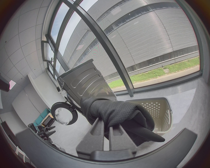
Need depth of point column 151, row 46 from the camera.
approx. 50.8 cm
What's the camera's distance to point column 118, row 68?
approx. 76.0 cm
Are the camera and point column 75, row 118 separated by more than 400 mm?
yep
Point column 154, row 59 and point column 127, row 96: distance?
approx. 75.0 cm
